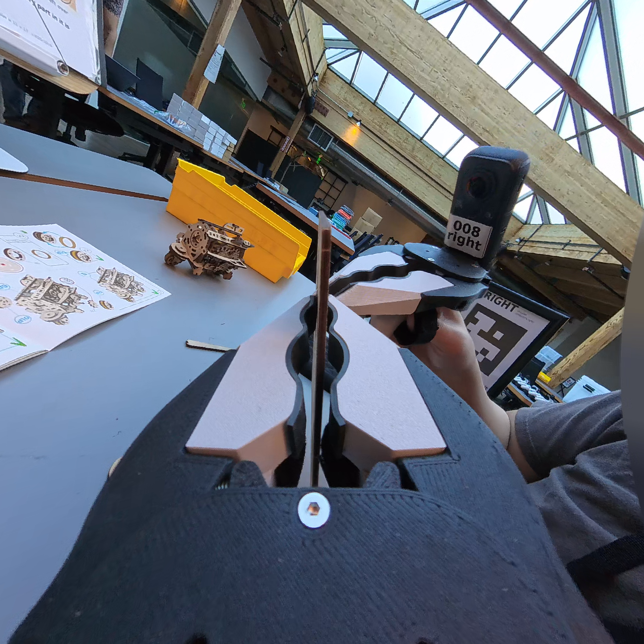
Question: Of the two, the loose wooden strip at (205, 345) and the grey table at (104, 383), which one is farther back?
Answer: The loose wooden strip.

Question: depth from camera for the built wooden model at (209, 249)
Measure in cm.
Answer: 38.3 cm.

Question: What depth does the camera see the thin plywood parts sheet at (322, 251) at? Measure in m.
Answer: 0.097 m.

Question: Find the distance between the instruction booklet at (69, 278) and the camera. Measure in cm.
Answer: 24.9 cm.

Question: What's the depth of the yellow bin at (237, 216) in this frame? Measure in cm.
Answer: 53.5 cm.

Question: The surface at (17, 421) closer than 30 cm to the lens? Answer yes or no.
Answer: Yes.

